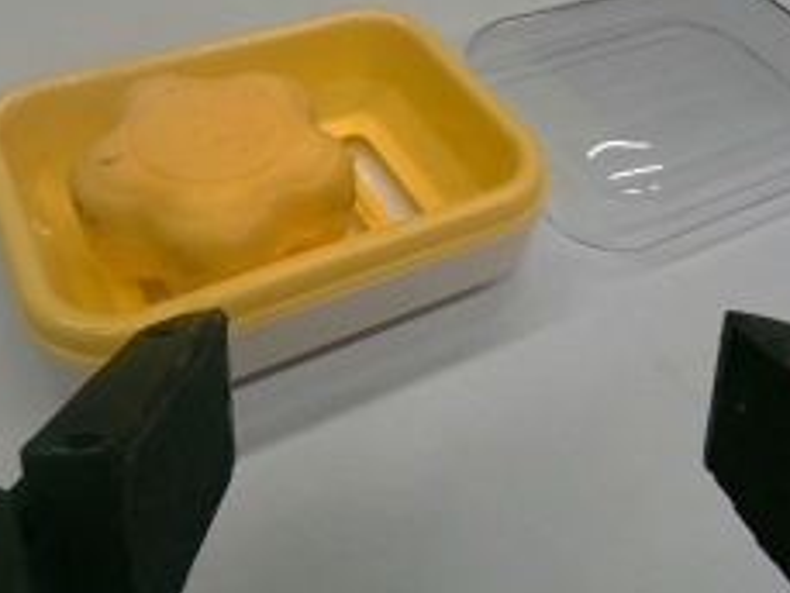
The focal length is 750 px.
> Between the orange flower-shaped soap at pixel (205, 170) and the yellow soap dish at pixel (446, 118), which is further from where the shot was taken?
The yellow soap dish
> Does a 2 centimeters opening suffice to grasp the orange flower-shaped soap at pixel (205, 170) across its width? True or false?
False
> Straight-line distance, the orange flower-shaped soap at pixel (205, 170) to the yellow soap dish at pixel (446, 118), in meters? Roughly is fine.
0.08 meters
